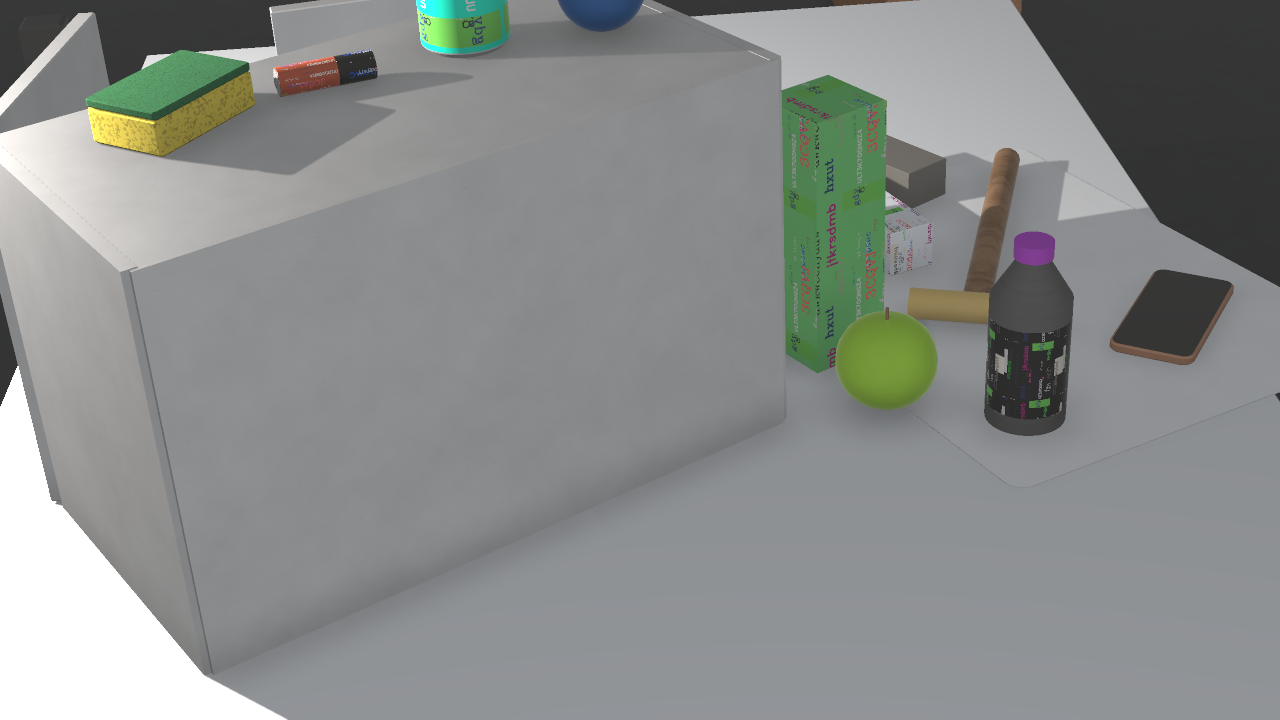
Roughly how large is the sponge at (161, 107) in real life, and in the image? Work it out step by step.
Actual size ~ 11.5 cm
Edges: (96, 141), (248, 64)
Size in pixels = sqrt((248 - 96)**2 + (141 - 64)**2) = 170 px
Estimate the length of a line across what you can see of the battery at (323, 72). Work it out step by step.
Actual size ~ 7.2 cm
Edges: (274, 82), (375, 63)
Size in pixels = sqrt((375 - 274)**2 + (82 - 63)**2) = 103 px
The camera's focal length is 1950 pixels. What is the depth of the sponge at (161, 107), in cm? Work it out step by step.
Distance = focal length * actual size / size in pixels = 1950 * 11.5 / 170 = 131.9 cm
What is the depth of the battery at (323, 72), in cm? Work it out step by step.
Distance = focal length * actual size / size in pixels = 1950 * 7.2 / 103 = 136.3 cm
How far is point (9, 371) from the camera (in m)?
3.494
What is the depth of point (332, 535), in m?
1.313
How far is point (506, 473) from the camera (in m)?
1.383
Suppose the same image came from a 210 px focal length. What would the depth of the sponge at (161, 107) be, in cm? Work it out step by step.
Distance = focal length * actual size / size in pixels = 210 * 11.5 / 170 = 14.2 cm
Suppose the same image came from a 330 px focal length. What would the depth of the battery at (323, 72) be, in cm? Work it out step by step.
Distance = focal length * actual size / size in pixels = 330 * 7.2 / 103 = 23.1 cm
